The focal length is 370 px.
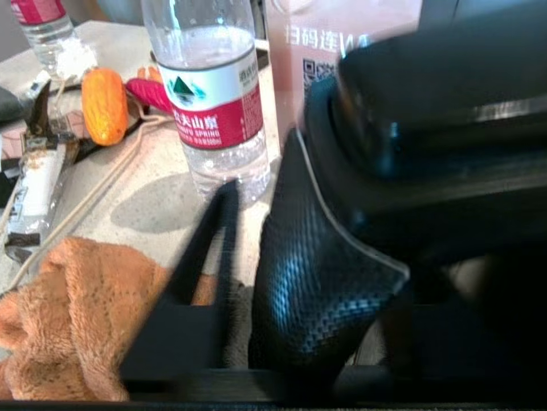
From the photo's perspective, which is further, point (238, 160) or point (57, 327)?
point (238, 160)

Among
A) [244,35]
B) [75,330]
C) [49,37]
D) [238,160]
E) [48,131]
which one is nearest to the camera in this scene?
[75,330]

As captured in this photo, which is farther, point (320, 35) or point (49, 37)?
point (49, 37)

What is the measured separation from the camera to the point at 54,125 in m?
0.375

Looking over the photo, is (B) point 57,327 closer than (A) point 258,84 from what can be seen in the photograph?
Yes

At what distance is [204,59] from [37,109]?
9.68 inches

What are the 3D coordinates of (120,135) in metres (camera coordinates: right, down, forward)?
(-0.146, -0.066, 0.352)

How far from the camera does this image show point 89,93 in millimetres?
370

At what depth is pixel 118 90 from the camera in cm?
38.2

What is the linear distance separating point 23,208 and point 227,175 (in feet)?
0.493

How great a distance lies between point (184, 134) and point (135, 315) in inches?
4.90

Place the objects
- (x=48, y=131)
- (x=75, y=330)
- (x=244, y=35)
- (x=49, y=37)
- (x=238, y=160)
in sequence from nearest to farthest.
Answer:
(x=75, y=330) → (x=244, y=35) → (x=238, y=160) → (x=48, y=131) → (x=49, y=37)

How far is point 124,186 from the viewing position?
1.074 ft

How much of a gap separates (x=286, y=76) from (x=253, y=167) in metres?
0.071

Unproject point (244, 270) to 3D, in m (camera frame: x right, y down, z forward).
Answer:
(-0.019, 0.043, 0.246)

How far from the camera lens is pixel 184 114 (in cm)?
23.8

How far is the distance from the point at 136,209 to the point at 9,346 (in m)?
0.130

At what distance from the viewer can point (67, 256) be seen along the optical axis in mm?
200

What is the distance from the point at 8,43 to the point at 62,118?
4.541ft

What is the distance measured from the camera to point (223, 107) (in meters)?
0.233

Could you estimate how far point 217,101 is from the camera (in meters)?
0.229

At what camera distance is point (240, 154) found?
0.264 metres

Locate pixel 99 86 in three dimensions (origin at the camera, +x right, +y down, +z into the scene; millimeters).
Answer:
(-177, -121, 376)
